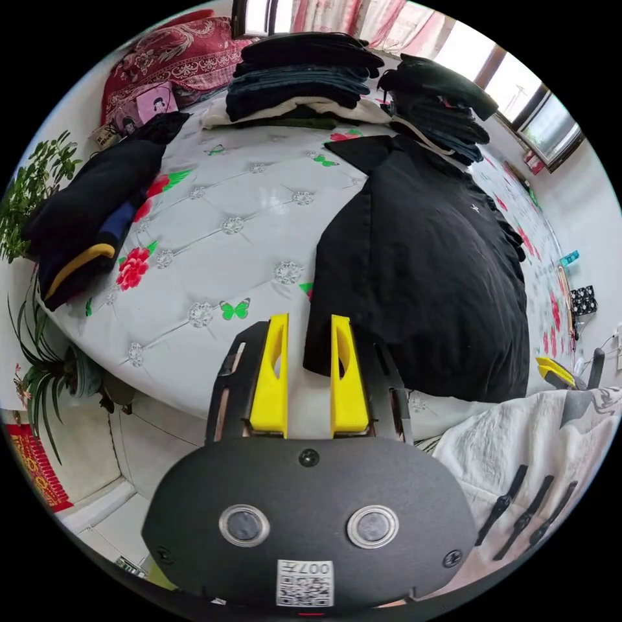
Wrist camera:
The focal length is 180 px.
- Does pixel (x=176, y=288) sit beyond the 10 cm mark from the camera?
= yes
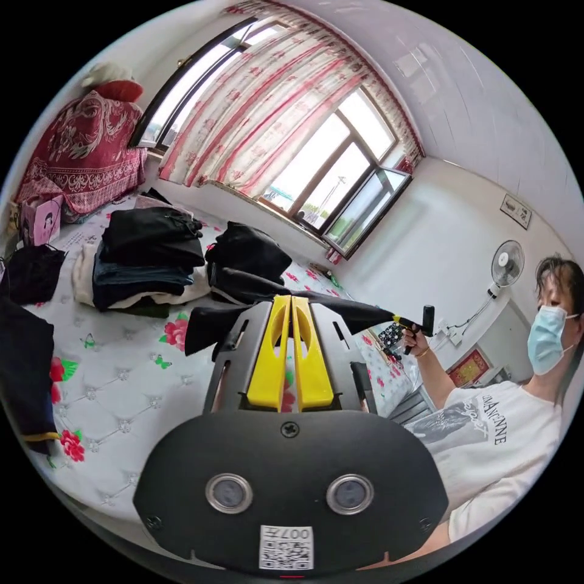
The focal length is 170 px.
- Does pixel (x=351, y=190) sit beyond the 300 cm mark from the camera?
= no
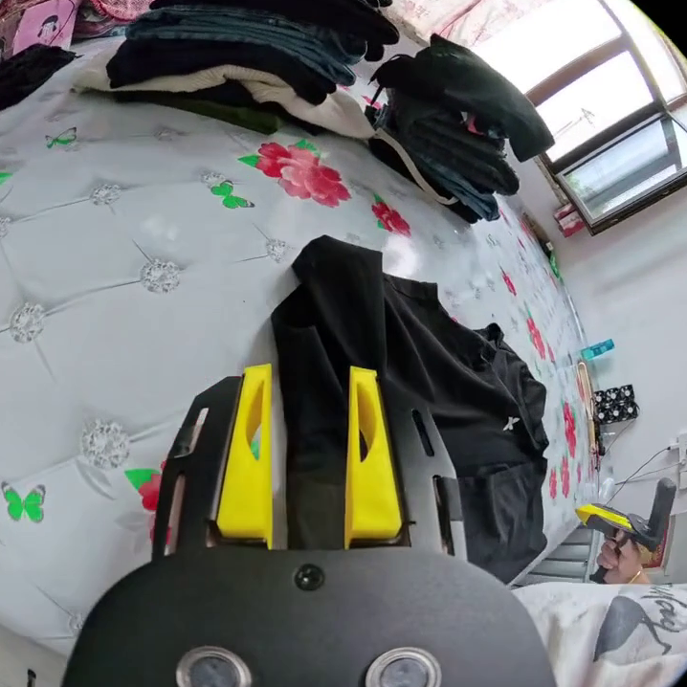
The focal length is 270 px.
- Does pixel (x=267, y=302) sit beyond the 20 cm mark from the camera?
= yes
